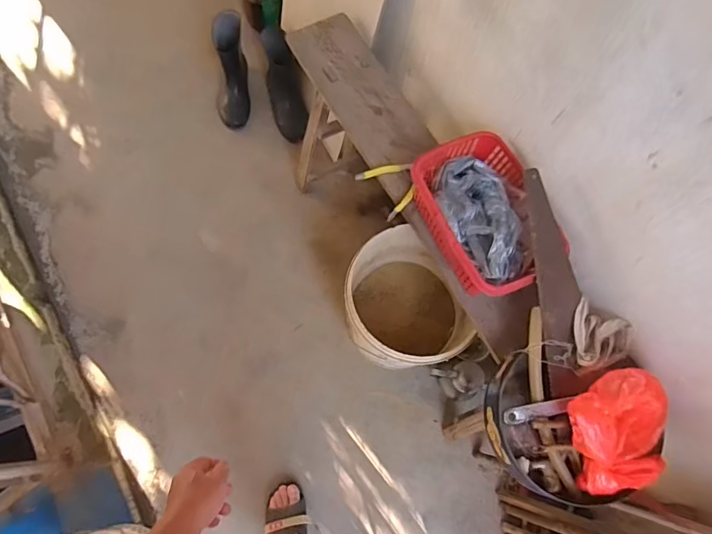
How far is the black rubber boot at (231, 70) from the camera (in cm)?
142.0
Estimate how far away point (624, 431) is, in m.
0.703
